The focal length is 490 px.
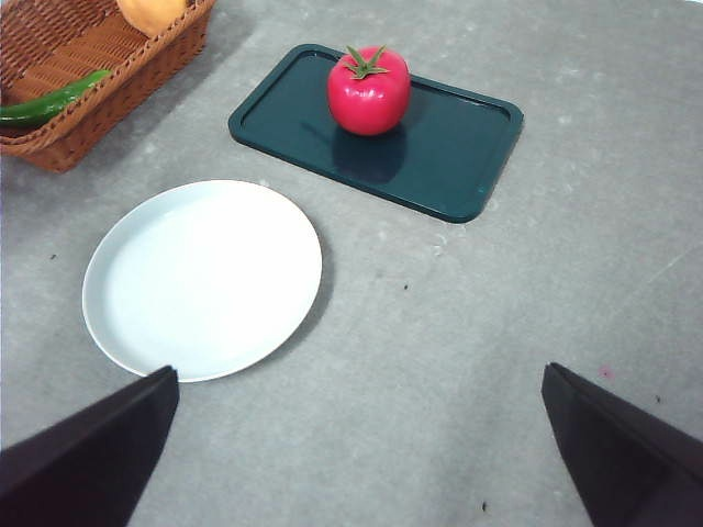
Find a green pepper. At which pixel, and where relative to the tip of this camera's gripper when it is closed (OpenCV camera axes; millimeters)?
(51, 103), offset (-290, -178, 342)

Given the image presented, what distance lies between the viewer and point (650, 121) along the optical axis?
50.2 cm

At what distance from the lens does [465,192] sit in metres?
0.448

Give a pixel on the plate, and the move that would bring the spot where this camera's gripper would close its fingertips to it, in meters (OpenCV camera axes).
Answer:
(202, 280), offset (-0.129, -0.015, 0.279)

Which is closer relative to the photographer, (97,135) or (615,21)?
(97,135)

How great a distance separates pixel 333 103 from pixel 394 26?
0.668ft

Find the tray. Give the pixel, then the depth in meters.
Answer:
[461,155], 0.474 meters

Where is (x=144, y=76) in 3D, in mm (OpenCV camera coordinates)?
(-215, -186, 497)

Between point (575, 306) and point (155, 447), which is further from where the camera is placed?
point (575, 306)

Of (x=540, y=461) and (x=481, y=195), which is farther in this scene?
(x=481, y=195)

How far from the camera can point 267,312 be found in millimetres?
385

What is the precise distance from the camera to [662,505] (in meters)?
0.081

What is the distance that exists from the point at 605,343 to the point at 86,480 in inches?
14.54

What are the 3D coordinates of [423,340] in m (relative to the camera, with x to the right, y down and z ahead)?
(0.048, 0.060, 0.377)

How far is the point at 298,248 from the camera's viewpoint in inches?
16.15

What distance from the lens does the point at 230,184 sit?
43.9cm

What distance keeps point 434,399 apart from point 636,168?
0.301 m

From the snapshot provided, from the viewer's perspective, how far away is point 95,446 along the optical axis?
3.56 inches

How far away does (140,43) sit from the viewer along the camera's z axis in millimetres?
568

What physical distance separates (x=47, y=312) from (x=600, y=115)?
0.538 m
